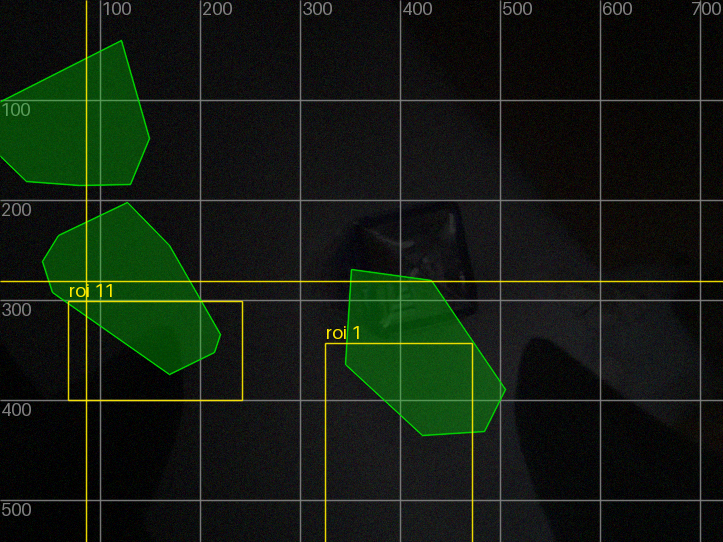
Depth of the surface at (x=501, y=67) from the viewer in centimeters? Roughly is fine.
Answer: approximately 27 centimetres
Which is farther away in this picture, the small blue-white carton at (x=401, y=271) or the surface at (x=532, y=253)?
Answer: the surface at (x=532, y=253)
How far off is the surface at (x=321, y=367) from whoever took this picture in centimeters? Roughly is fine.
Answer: approximately 29 centimetres
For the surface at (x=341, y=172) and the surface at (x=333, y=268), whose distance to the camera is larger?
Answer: the surface at (x=341, y=172)
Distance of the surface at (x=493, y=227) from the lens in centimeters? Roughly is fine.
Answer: approximately 32 centimetres
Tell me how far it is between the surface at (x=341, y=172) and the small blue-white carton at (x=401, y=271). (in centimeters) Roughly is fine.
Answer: approximately 13 centimetres
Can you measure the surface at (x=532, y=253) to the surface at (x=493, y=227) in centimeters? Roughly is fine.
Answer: approximately 3 centimetres
